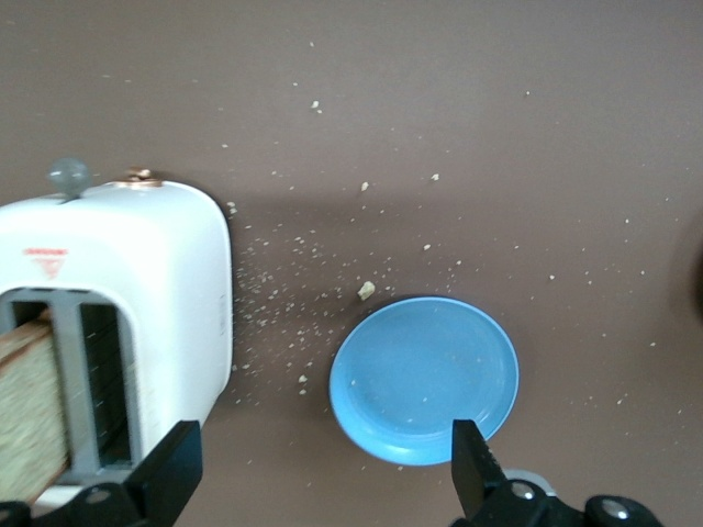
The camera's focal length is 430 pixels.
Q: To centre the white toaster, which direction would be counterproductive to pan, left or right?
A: Right
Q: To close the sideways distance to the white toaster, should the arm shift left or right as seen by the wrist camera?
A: Left
